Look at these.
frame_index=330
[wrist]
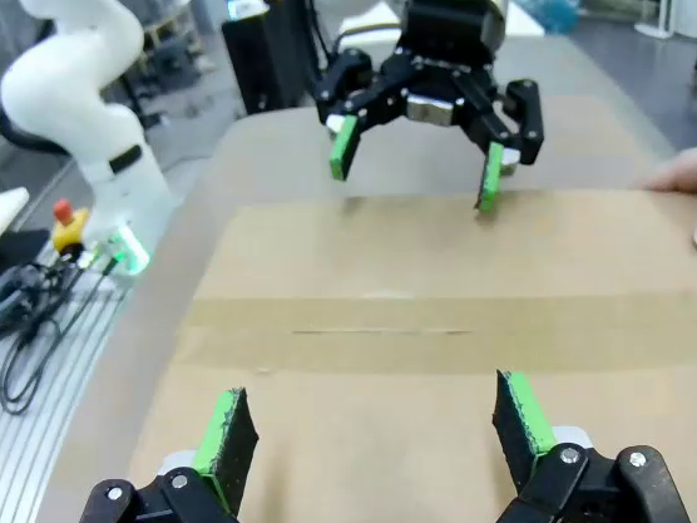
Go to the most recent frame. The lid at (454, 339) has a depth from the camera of 21.7 cm.
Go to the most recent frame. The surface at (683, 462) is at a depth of 14.5 cm.
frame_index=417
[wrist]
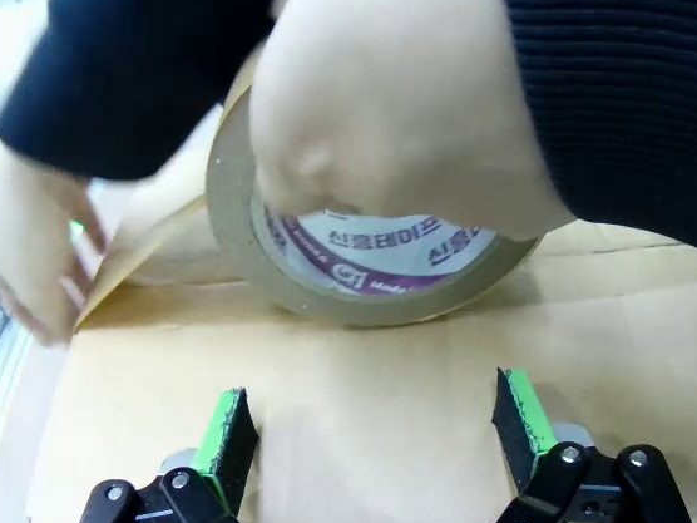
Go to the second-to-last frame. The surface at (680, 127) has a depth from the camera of 198.7 cm.
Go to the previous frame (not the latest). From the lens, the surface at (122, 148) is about 56.0 cm away.
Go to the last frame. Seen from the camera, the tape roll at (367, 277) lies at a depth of 16.3 cm.
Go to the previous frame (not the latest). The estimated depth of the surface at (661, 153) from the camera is 181.1 cm.
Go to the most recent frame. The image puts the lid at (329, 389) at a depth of 15.5 cm.
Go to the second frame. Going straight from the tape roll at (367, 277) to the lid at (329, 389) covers 4.2 cm.
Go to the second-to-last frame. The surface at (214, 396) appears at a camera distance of 21.2 cm.
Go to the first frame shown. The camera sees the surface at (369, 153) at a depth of 58.0 cm.
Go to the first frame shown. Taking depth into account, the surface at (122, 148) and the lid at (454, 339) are 53.2 cm apart.
